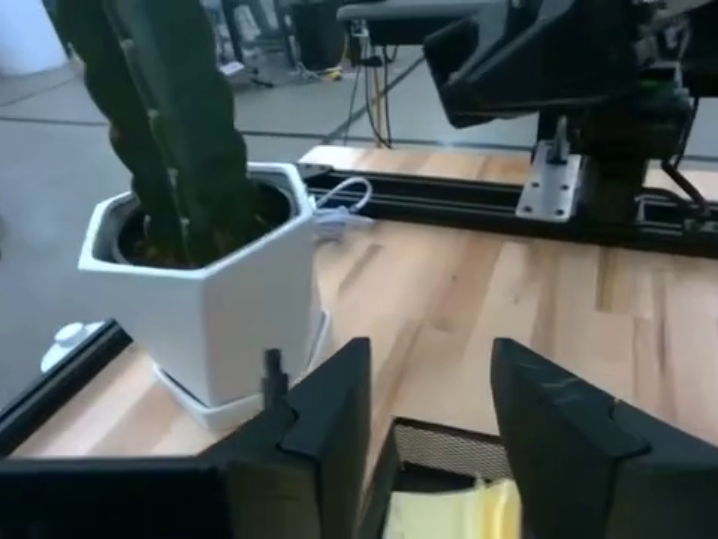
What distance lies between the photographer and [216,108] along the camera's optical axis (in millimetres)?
256

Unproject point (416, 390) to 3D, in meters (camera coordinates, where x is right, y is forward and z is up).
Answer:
(0.041, 0.338, -0.084)

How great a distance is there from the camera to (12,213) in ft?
9.02

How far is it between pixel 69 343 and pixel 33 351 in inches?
63.98

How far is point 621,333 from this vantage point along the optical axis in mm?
352

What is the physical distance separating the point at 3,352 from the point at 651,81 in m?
2.14

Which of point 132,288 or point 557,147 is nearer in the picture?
point 132,288

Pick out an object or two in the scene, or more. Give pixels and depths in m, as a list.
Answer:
- cactus (187, 150): 0.254 m

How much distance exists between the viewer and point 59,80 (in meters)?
5.00

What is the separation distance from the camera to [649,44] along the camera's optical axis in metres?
0.21

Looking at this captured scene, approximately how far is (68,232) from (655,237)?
2.69m

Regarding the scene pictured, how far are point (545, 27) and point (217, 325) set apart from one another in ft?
0.71

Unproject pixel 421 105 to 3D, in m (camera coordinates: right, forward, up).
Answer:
(0.430, 3.308, 1.124)

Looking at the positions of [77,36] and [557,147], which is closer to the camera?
[77,36]

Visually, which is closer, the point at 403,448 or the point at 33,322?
the point at 403,448

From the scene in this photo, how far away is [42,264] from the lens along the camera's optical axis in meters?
2.28

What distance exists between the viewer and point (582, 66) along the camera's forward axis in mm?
212

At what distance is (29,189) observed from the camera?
2990 millimetres
